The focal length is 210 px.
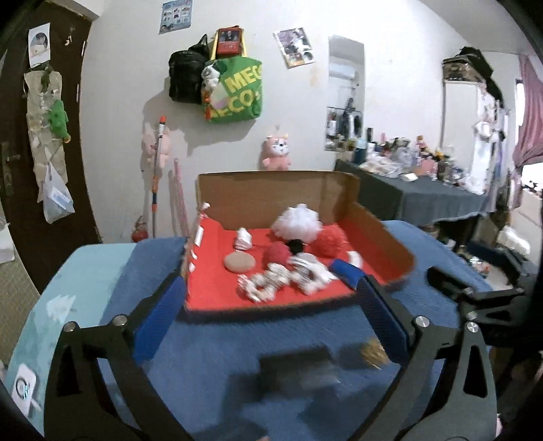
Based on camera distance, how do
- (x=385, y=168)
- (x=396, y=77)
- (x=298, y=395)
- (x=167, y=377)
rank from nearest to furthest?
(x=298, y=395) < (x=167, y=377) < (x=385, y=168) < (x=396, y=77)

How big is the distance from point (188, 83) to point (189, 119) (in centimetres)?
26.2

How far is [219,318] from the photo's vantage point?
25.2cm

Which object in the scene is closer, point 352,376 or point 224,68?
point 352,376

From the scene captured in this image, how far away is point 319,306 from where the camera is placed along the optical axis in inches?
10.62

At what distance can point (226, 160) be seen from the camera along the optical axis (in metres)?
1.243

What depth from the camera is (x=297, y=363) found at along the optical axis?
149mm

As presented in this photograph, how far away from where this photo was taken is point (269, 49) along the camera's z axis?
3.201 feet

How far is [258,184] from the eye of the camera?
445mm

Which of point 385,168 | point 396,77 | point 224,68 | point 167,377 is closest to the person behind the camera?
point 167,377

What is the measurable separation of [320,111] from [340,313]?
4.145 ft

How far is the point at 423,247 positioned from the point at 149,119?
1446 mm

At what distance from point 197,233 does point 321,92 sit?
123.1 centimetres

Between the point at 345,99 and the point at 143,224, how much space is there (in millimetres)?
1654

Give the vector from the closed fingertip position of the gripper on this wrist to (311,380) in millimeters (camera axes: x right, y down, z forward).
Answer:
(35, 104, 4)

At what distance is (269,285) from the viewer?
0.302 meters

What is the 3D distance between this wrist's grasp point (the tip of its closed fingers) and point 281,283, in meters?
0.182

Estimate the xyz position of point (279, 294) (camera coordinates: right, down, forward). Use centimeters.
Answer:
(1.5, 11.9, 30.2)

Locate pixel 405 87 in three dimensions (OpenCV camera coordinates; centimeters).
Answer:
(109.9, -104.8, 118.5)

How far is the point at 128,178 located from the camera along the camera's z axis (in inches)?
45.40

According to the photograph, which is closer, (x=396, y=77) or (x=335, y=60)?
(x=335, y=60)

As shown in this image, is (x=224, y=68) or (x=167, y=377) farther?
(x=224, y=68)

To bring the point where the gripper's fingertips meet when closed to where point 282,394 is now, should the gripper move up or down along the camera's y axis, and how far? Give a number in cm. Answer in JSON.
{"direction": "down", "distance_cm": 11.2}

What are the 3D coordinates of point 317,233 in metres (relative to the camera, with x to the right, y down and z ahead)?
(0.096, 0.033, 0.409)

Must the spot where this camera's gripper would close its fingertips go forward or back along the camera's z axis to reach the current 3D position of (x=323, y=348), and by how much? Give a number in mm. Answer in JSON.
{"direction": "forward", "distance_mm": 33}

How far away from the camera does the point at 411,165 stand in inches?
43.86

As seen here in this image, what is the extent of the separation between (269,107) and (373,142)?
73.7 cm
